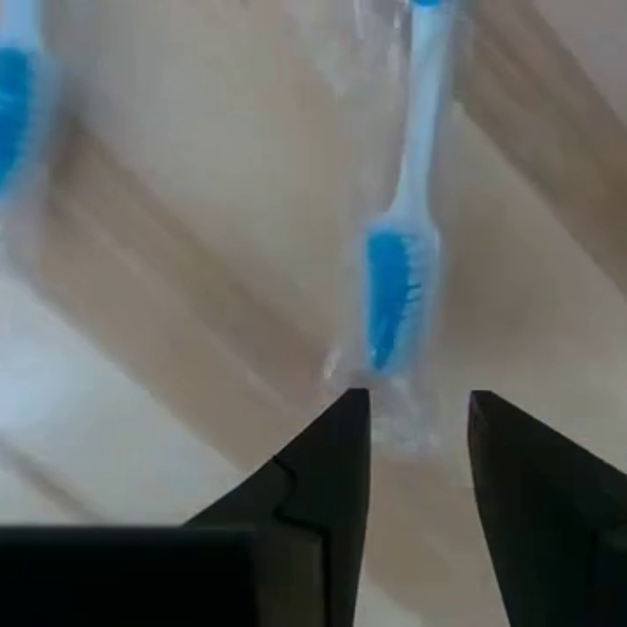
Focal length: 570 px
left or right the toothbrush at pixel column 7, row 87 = Left
